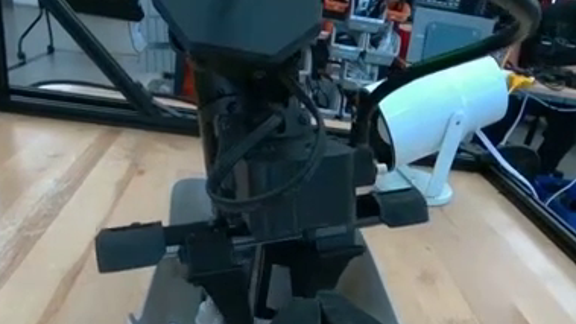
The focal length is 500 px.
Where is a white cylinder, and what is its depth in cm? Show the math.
Pixel: (467, 87)
Edge pixels: (383, 137), (505, 76)
Size in pixels = √((505 − 383)² + (137 − 76)²) = 136 px
Actual size ≈ 15.5 cm
Distance = focal length × actual size / size in pixels = 500 × 15.5 / 136 = 57.0 cm
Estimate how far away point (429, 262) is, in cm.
49.0
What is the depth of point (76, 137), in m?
0.644
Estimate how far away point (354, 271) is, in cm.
35.2
